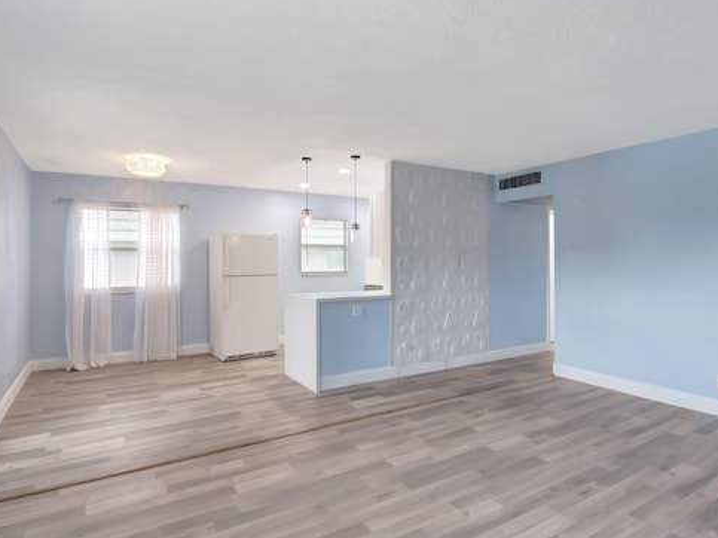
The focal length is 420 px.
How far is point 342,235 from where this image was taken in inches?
287

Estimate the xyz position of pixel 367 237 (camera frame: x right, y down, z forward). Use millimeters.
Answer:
(149, -570, 7498)

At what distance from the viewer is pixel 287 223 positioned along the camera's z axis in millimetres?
6756

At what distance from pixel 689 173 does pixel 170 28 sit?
4.28m

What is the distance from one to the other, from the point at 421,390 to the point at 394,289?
1151mm

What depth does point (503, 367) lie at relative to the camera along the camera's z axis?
17.2 ft

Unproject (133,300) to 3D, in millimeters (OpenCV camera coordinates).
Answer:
(-3098, 439, 5626)

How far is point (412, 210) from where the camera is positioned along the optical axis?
4930mm

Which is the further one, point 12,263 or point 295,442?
point 12,263

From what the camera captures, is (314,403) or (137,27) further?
(314,403)

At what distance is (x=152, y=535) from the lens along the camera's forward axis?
1.99m

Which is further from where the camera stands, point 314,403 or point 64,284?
point 64,284

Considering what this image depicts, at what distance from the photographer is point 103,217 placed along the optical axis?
542cm

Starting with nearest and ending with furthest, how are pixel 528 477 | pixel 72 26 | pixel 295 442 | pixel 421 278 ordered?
pixel 72 26, pixel 528 477, pixel 295 442, pixel 421 278

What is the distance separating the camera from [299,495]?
236cm

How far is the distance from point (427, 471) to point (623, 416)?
6.80 feet

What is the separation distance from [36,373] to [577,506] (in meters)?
5.71

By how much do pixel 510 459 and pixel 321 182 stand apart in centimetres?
429

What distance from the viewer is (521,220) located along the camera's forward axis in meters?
5.90

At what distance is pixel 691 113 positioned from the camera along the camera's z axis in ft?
10.9

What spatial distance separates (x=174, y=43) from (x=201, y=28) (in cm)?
24

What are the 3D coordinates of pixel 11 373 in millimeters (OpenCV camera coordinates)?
(-3365, 1013, 3931)

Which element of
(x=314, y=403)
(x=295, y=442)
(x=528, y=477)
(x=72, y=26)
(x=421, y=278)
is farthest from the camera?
(x=421, y=278)
